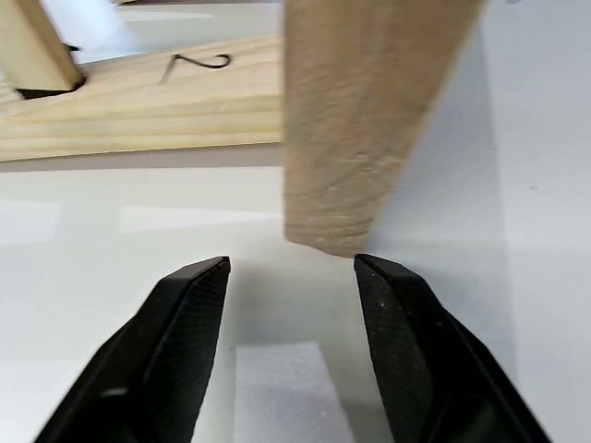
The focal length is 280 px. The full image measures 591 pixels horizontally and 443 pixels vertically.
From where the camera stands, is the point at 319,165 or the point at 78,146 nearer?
the point at 319,165

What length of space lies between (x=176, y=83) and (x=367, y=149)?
0.090 meters

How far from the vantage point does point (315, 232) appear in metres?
0.096

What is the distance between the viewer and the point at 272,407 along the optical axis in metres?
0.086

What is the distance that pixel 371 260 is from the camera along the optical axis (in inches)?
3.24

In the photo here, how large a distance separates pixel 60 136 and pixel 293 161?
119 millimetres

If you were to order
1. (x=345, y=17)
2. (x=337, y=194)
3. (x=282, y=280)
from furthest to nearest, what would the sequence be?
(x=282, y=280) > (x=337, y=194) > (x=345, y=17)

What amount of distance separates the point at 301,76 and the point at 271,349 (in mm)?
79

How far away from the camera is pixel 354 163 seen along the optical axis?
0.065 meters

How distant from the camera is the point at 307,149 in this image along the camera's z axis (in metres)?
0.065

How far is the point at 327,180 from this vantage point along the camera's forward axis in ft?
0.236

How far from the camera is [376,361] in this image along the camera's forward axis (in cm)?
7.7

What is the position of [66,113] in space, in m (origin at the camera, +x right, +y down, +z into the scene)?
(-0.093, -0.052, 0.114)

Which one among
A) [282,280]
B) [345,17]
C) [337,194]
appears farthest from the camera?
[282,280]

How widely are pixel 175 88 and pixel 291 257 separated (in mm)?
80

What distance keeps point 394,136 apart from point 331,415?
79mm

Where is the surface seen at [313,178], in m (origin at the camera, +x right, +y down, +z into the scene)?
(0.005, -0.016, 0.072)

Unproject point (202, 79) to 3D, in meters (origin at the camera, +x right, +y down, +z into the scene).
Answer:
(-0.036, -0.063, 0.109)

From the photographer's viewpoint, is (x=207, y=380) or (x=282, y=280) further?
(x=282, y=280)

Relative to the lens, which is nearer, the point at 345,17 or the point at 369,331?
the point at 345,17

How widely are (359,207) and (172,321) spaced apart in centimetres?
5.5

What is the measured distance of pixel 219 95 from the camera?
0.104 m

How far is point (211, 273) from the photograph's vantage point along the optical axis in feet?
0.270
